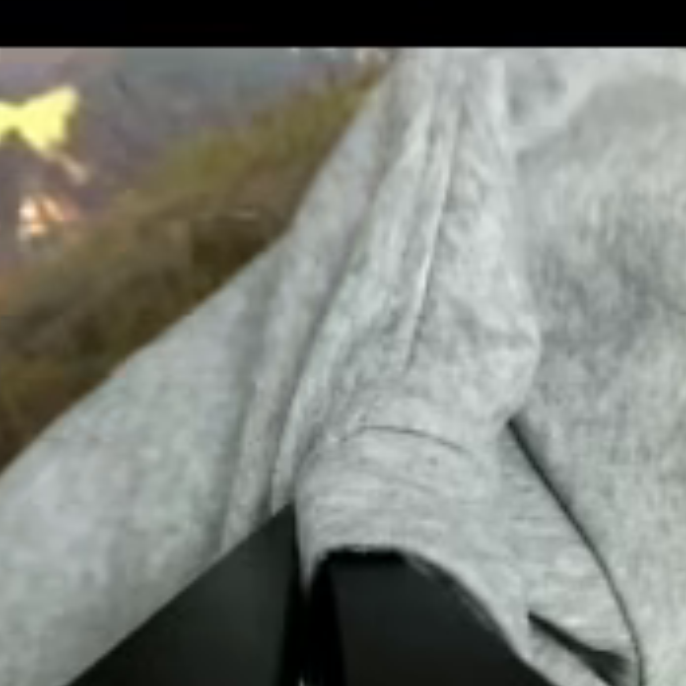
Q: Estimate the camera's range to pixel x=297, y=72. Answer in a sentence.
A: Measured from the camera, pixel x=297, y=72 is 0.257 m away.
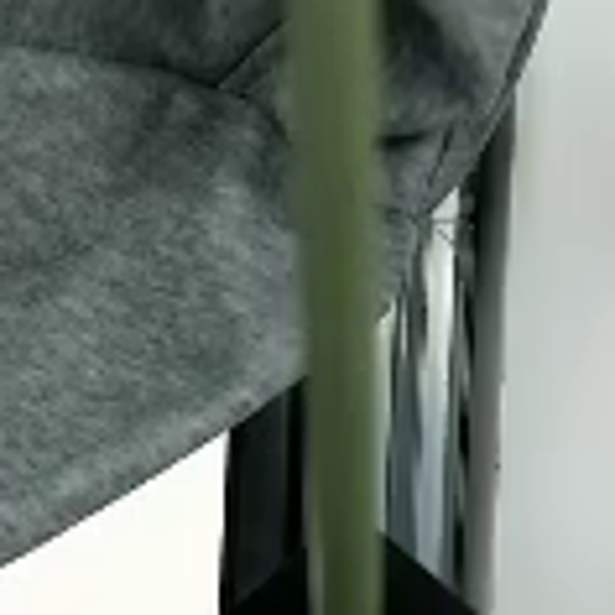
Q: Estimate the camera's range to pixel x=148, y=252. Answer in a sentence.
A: Measured from the camera, pixel x=148, y=252 is 0.290 m away.
